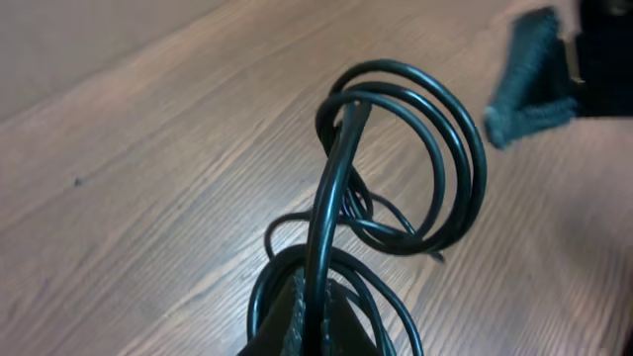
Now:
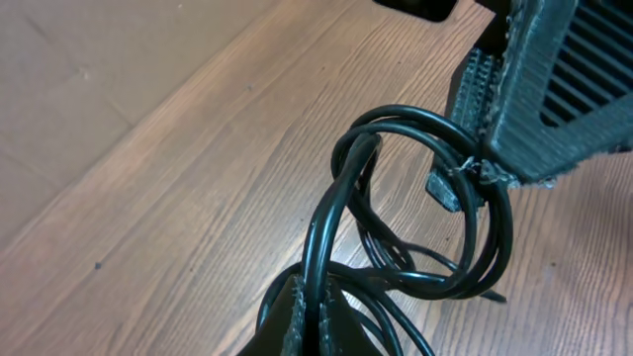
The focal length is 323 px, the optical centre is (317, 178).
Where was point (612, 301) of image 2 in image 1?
[572, 319]
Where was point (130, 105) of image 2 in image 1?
[142, 24]
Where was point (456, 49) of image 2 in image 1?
[479, 56]
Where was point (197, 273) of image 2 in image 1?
[185, 212]
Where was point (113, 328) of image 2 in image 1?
[86, 248]
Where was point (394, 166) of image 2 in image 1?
[401, 153]
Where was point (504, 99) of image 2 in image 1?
moved
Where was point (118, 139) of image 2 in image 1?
[121, 57]
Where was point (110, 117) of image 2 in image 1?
[118, 30]
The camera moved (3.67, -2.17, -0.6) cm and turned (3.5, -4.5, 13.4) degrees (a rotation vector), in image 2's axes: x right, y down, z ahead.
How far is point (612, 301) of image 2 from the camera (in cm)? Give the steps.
Match in image 1: (572, 319)
Lens distortion: small
With the camera's turn undone = (572, 319) rotated by (-3.5, 4.5, -13.4) degrees = (655, 281)
Parallax in x = 655 - 612 = 43 px
Pixels from centre = 655 - 317 = 338 px
Depth = (focal length * move right - pixels from centre * move ahead) / parallax = (323 * 3.67 - 338 * (-0.6)) / 43 = (1185.41 - (-202.8)) / 43 = 1388.21 / 43 = 32.3 cm
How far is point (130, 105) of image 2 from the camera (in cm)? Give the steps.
Match in image 1: (142, 24)
Lens distortion: small
With the camera's turn undone = (142, 24) rotated by (-3.5, 4.5, -13.4) degrees = (150, 92)
Parallax in x = 150 - 130 = 20 px
Pixels from centre = 150 - 317 = -167 px
Depth = (focal length * move right - pixels from centre * move ahead) / parallax = (323 * 3.67 - (-167) * (-0.6)) / 20 = (1185.41 - 100.2) / 20 = 1085.21 / 20 = 54.3 cm
